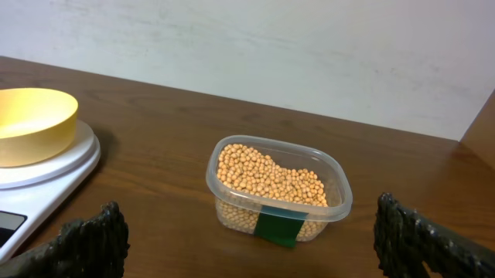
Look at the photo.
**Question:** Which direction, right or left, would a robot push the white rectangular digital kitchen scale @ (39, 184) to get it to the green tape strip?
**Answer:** Right.

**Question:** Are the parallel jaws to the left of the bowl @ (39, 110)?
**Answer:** No.

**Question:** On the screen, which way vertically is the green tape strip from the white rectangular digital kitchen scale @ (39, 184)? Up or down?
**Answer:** Down.

